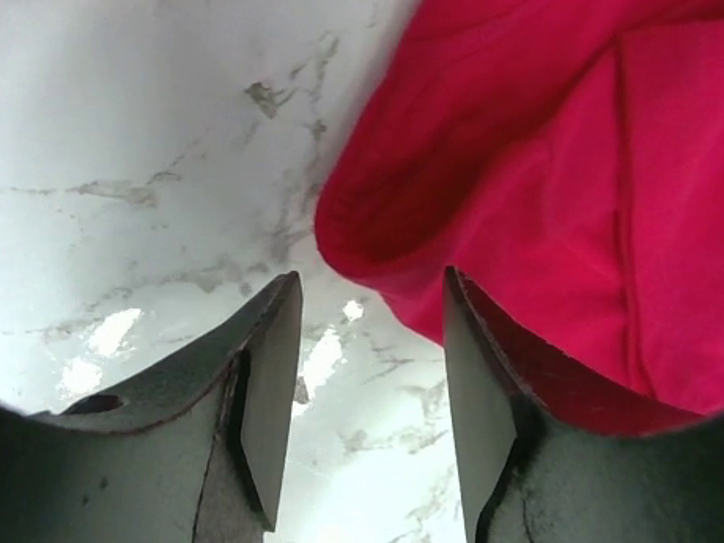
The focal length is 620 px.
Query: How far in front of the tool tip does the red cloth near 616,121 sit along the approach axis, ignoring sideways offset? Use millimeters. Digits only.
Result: 50
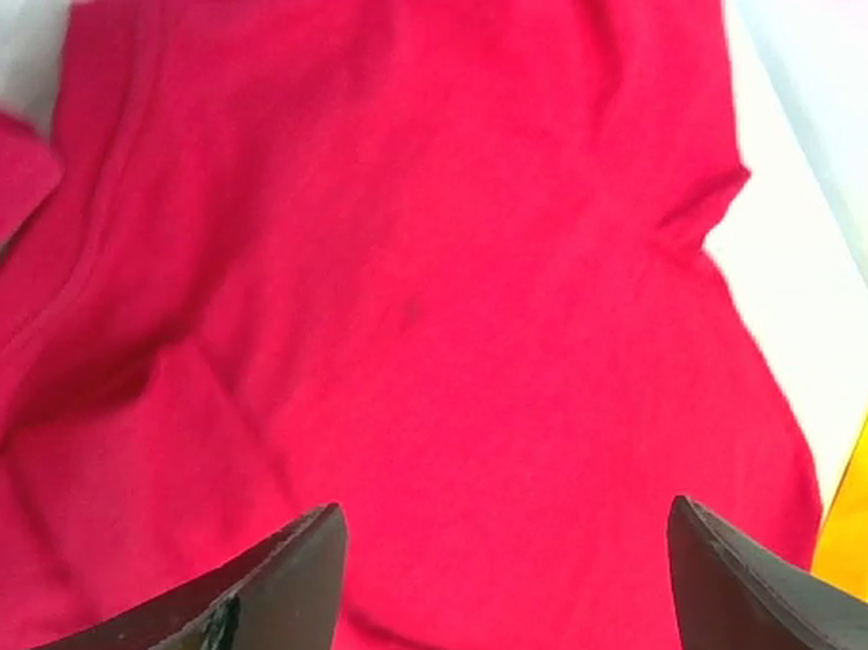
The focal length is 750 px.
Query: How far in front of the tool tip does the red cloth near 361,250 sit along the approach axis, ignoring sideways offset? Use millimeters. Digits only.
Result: 136
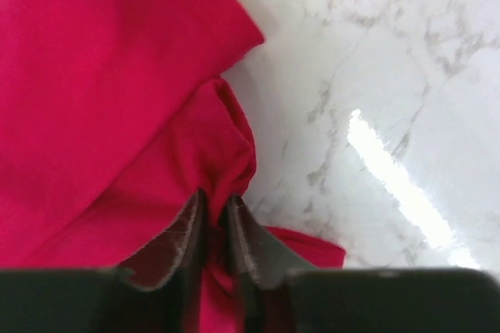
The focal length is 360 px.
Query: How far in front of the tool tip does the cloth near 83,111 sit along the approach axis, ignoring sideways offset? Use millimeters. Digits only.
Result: 34
